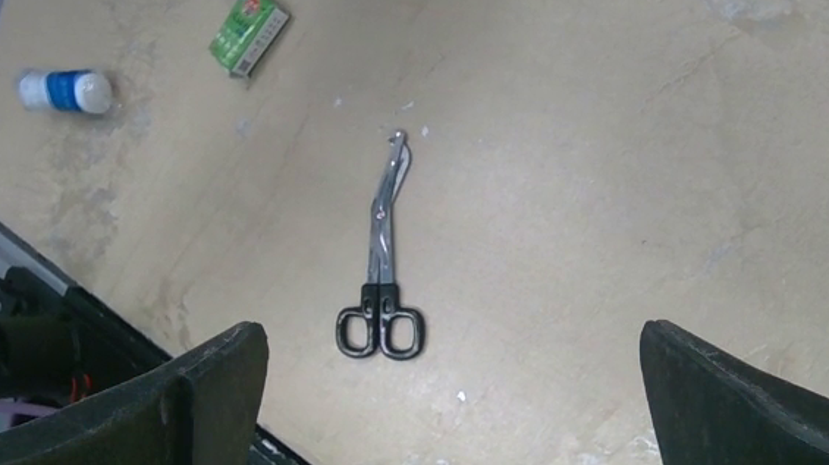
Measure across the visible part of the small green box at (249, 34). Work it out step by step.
True size ≈ 3.7 cm
Endpoints: (226, 18), (268, 47)
Apparent size = √((268 - 226)² + (47 - 18)²) = 51 px
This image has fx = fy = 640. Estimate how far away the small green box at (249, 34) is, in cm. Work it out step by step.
Depth = focal length × true size / apparent size = 640 × 3.7 / 51 = 46.4 cm
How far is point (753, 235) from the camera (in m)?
0.322
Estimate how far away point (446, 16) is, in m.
0.401
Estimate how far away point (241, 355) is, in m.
0.132
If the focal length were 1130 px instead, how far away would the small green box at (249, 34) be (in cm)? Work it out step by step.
Depth = focal length × true size / apparent size = 1130 × 3.7 / 51 = 82.0 cm
